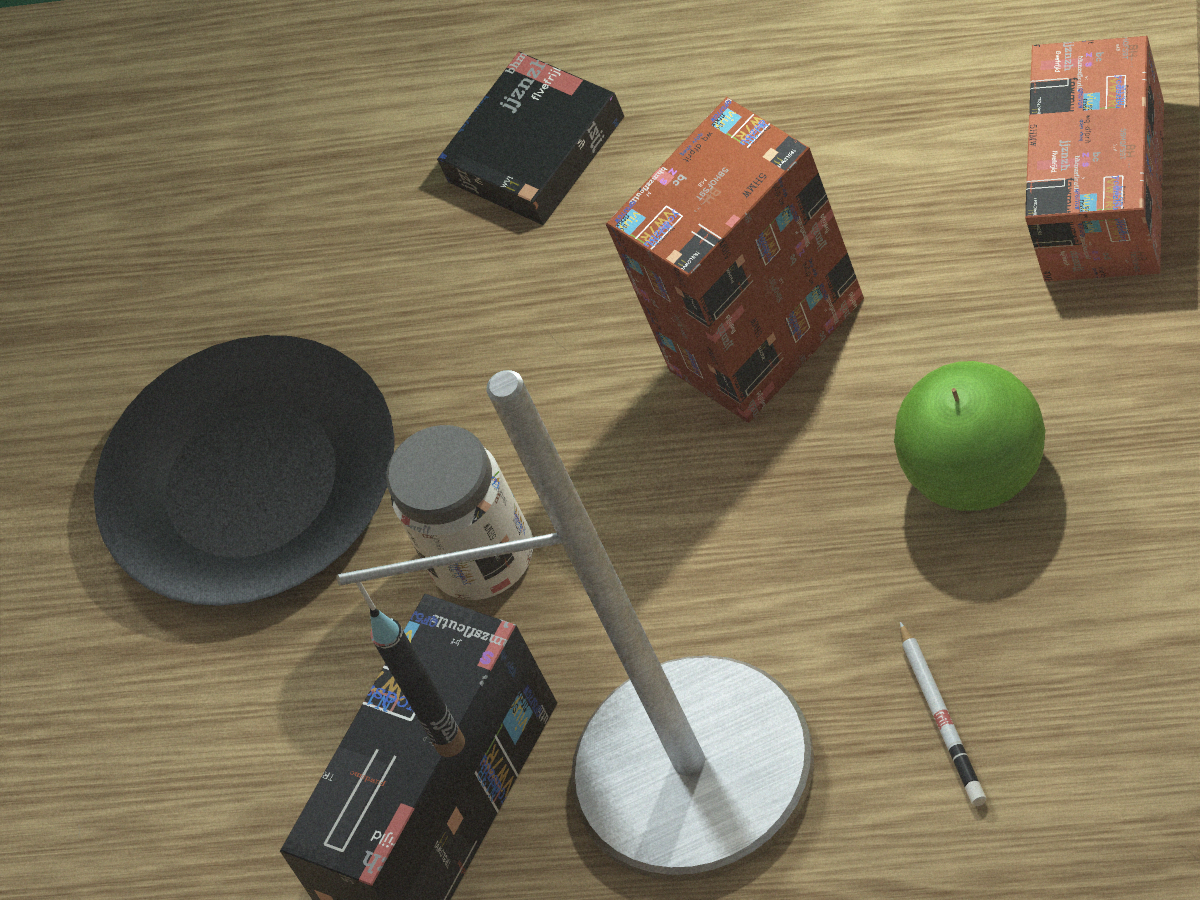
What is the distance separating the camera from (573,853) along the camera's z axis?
102.35 inches

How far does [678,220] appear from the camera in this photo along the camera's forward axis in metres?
2.61

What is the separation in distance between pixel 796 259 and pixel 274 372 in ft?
1.12

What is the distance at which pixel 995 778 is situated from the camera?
8.398 ft

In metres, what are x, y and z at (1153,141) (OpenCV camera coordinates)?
(0.318, -0.177, 2.708)

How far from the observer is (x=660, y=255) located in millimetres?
2602

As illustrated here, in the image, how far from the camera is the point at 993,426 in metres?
2.59

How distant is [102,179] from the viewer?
9.619ft

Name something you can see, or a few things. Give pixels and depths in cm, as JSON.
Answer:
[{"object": "jar", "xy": [457, 509], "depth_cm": 262.0}]

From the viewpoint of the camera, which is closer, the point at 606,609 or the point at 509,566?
the point at 606,609

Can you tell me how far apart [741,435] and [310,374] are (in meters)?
0.27

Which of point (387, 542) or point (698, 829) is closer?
point (698, 829)

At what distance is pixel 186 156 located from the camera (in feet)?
9.60

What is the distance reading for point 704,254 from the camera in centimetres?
259.5

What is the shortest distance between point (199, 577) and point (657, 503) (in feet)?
0.89

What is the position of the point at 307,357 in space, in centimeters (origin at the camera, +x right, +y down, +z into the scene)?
(-17.4, -5.5, 280.2)

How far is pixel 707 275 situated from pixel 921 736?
280 millimetres

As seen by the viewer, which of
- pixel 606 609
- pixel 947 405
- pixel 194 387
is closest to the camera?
pixel 606 609
